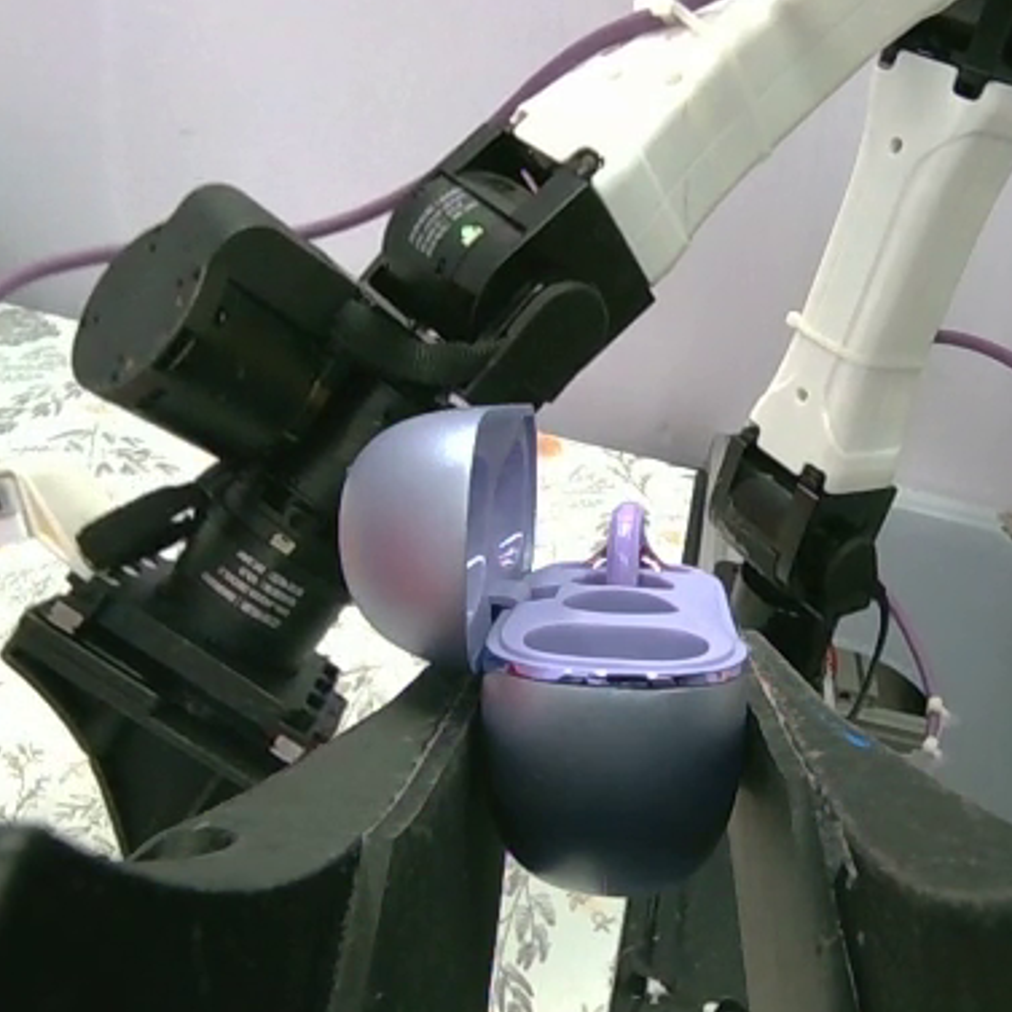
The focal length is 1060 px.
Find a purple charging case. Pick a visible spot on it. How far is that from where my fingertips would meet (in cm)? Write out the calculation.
Where the fingertips would meet: pixel (618, 647), depth ≈ 14.9 cm
Purple charging case: pixel (610, 656), depth ≈ 10.7 cm
Ahead = object depth - fingertip depth = 10.7 - 14.9 = -4.2 cm
Right of the fingertips ≈ 0.0 cm
Down from the fingertips ≈ -0.4 cm
Total distance = sqrt(ahead^2 + right^2 + down^2) = sqrt((-4.2)^2 + 0.0^2 + (-0.4)^2) = 4.2 cm
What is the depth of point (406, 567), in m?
0.099
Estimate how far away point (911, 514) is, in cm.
83.2
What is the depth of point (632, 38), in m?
0.361
